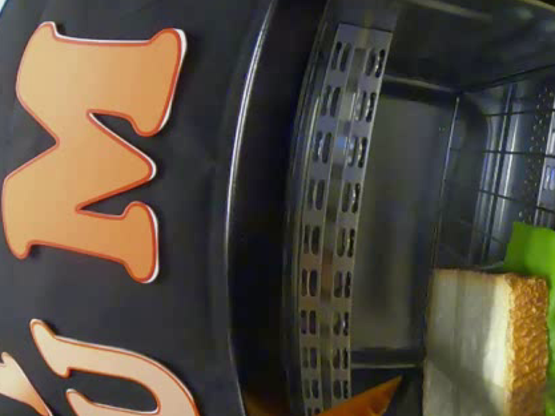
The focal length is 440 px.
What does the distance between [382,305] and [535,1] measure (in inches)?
9.81

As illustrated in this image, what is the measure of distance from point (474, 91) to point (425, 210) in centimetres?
10.7

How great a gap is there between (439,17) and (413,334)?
0.803 feet

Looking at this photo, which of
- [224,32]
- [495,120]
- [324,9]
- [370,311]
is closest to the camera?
[324,9]

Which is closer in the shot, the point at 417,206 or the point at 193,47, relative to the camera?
the point at 417,206

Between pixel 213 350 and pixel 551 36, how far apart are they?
2.161ft

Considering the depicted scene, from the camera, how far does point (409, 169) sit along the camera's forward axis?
30.7 centimetres

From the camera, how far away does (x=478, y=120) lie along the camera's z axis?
26.8cm

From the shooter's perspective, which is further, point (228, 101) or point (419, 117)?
point (228, 101)

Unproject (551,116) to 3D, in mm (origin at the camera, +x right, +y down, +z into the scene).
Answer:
(139, -58, 190)

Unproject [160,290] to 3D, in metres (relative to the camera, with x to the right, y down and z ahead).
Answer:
(-0.191, 0.132, 0.641)

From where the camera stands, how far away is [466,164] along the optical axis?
0.915ft

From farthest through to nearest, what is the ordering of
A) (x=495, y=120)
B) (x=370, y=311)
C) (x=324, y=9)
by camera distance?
1. (x=370, y=311)
2. (x=495, y=120)
3. (x=324, y=9)

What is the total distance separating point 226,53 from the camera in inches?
22.13

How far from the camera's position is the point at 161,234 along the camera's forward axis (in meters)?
0.620

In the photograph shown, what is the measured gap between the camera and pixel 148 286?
0.639 metres

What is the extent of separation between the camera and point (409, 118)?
30.4 cm

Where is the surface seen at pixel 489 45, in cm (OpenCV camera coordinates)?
(8.4, -8.2, 16.0)

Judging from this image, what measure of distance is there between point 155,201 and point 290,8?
0.547 metres

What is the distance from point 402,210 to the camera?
0.308 m

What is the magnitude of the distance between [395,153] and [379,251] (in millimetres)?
82

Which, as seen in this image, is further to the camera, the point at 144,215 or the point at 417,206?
the point at 144,215

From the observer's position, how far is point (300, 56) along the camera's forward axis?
9.8 centimetres
